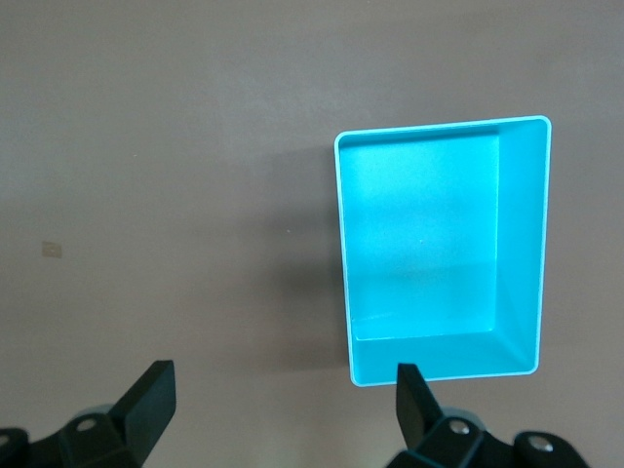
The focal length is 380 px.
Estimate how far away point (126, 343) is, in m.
0.59
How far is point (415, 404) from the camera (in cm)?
11.9
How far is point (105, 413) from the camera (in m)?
0.11
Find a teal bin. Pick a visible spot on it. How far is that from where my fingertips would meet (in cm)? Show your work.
Where the fingertips would meet: pixel (289, 372), depth ≈ 16.4 cm
Teal bin: pixel (443, 202), depth ≈ 53.2 cm
Ahead = object depth - fingertip depth = 53.2 - 16.4 = 36.8 cm
Right of the fingertips ≈ 19.3 cm
Down from the fingertips ≈ -10.7 cm
Total distance = √(ahead² + right² + down²) = √(36.8² + 19.3² + (-10.7)²) = 42.9 cm
